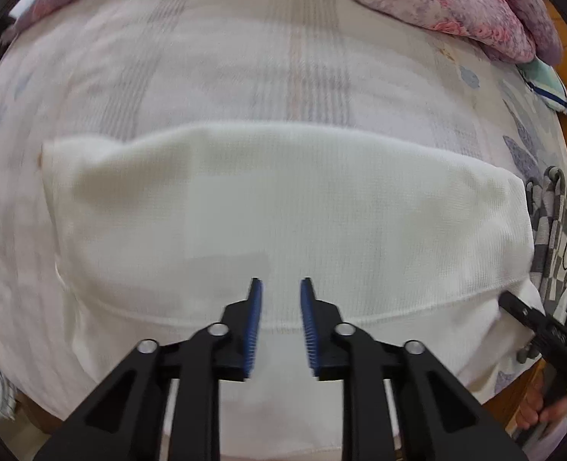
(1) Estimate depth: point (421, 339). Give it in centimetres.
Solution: About 18.7 centimetres from the camera.
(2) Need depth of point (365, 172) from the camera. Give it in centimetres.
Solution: Approximately 18.7 centimetres.
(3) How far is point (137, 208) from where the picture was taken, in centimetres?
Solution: The depth is 15.8 centimetres.
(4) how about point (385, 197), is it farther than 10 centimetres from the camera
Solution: Yes
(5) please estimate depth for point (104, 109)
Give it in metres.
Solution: Around 0.164 metres.
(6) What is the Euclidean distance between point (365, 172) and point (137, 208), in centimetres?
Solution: Close to 19.1 centimetres.
